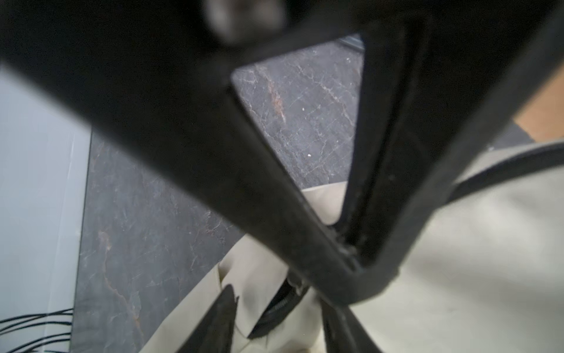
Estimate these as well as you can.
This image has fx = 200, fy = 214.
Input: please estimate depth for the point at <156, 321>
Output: The camera is 21.2 cm from the point at <156, 321>.
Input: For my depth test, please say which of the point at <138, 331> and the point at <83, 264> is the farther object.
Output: Probably the point at <83, 264>.
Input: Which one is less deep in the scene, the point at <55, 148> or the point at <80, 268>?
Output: The point at <80, 268> is nearer the lens.
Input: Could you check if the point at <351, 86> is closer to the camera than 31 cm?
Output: yes
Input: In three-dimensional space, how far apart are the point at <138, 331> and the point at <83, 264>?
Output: It's about 13.7 cm.
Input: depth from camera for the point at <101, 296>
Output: About 24.8 cm.
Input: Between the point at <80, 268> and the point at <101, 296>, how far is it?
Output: 6.3 cm or so.
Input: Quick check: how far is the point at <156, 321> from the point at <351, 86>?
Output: About 30.3 cm, straight-line.
